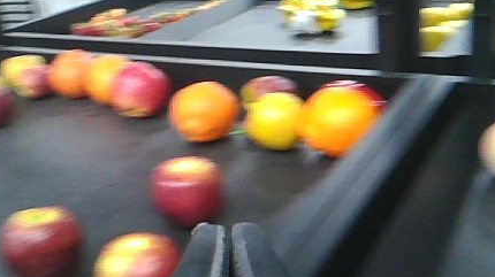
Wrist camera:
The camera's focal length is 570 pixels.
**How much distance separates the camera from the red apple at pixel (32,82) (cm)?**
116.7

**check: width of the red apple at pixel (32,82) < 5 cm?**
No.

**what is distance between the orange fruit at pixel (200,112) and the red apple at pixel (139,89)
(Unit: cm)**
18.0

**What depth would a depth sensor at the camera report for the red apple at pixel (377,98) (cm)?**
85.8

